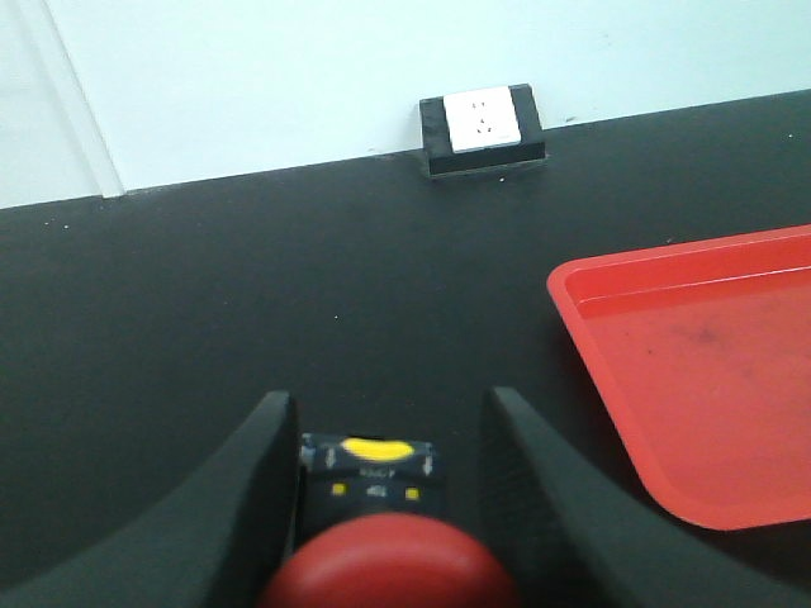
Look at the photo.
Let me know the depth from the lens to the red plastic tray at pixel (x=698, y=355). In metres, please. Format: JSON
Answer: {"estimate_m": 0.477}
